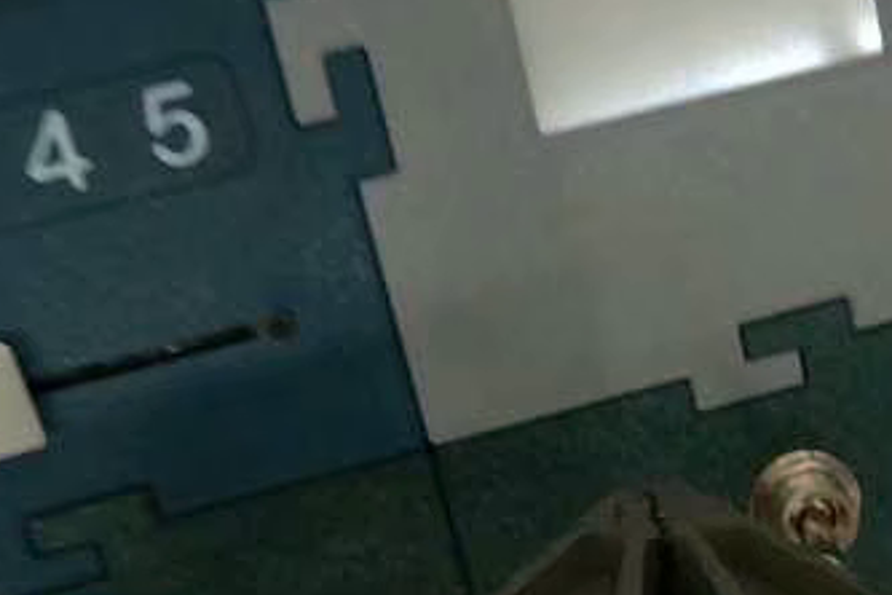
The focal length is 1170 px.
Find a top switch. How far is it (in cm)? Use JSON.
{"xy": [807, 491], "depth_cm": 16.8}
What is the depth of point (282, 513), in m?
0.16
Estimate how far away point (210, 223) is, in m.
0.15
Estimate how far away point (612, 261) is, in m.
0.16
